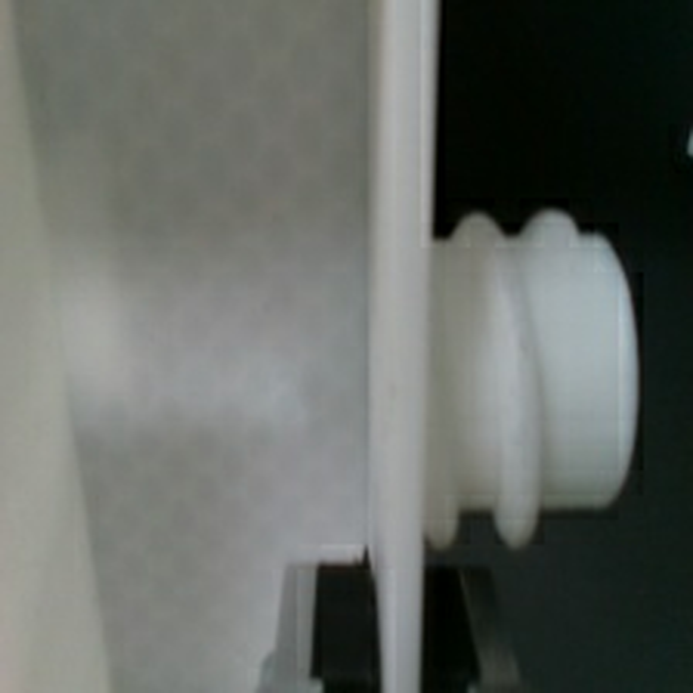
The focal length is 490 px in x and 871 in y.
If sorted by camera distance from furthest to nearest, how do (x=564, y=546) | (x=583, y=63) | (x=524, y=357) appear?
(x=564, y=546), (x=583, y=63), (x=524, y=357)

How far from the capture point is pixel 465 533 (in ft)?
0.34

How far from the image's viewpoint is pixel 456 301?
0.06 meters

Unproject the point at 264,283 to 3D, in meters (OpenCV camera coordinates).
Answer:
(-0.018, -0.007, 0.101)

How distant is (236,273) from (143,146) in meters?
0.02

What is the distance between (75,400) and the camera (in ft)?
0.35

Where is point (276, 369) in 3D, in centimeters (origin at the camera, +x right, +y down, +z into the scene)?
(-1.6, 0.3, 10.5)

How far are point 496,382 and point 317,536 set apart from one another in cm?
6.1

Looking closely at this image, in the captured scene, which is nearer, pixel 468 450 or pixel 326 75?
pixel 468 450

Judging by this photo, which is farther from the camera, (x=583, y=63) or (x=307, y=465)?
(x=307, y=465)

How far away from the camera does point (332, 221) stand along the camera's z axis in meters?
0.10

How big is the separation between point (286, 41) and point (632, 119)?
0.06m

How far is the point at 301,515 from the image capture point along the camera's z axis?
4.39 inches

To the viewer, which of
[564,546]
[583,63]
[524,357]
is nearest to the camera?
[524,357]

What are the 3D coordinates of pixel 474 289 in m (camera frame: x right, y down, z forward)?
(0.016, -0.004, 0.063)

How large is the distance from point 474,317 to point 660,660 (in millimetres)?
86

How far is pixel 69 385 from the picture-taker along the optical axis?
0.10 meters

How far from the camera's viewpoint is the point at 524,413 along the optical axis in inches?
2.36

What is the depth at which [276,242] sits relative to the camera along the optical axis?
99 mm

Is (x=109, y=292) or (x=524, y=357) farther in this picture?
(x=109, y=292)

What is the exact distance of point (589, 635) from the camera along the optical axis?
0.11 metres

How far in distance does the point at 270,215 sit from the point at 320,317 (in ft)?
0.05

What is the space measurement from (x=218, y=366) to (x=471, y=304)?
0.200 feet
